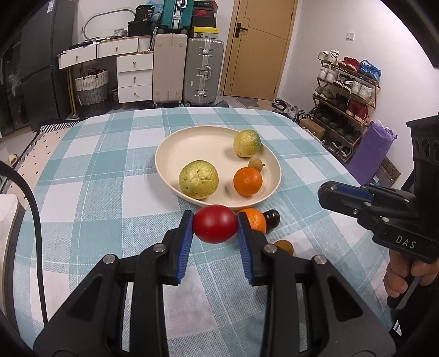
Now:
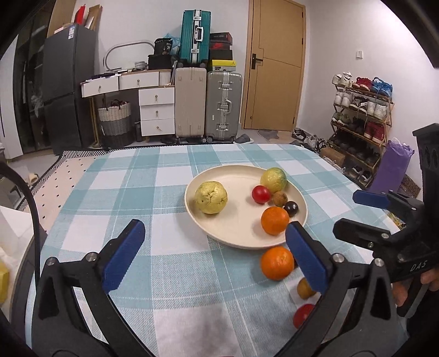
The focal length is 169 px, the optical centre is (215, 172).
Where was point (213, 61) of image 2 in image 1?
[195, 27]
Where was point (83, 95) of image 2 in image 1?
[60, 67]
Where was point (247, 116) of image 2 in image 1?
[226, 83]
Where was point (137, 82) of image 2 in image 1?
[115, 49]
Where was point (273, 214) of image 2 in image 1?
[246, 175]
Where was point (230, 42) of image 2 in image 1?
[214, 10]
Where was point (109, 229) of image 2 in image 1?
[82, 195]
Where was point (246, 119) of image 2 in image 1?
[226, 86]
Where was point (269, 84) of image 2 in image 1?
[251, 53]
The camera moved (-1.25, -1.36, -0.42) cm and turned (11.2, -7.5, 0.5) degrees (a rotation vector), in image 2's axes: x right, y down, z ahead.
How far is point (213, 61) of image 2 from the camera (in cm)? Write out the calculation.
Same point in image 1: (195, 27)
Lens distortion: too large to triangulate
Estimated depth ≈ 157.2 cm
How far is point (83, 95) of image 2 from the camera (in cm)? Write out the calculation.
Same point in image 1: (60, 67)
Lens distortion: too large to triangulate
Estimated depth ≈ 130.9 cm
